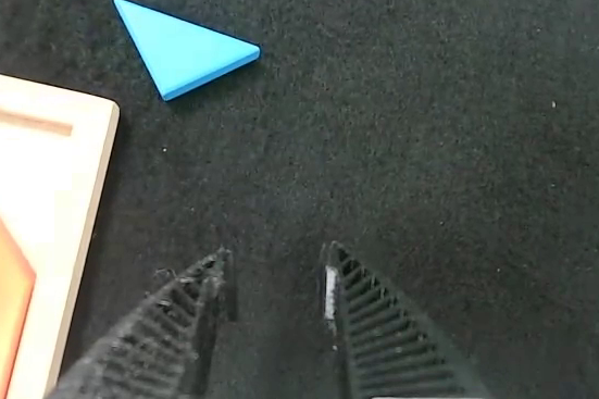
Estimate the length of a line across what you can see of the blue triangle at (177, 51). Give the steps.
Physical size ≈ 2.6 cm
Endpoints: (162, 98), (188, 21)
Apparent size = √((188 − 162)² + (98 − 21)²) = 81 px
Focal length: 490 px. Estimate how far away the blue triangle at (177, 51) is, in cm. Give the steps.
Distance from the camera = focal length × physical size / apparent size = 490 × 2.6 / 81 = 15.7 cm
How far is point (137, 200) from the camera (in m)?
0.156
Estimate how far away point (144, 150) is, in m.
0.158
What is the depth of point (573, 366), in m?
0.163
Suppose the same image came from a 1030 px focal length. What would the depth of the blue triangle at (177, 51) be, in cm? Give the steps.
Distance from the camera = focal length × physical size / apparent size = 1030 × 2.6 / 81 = 33.1 cm
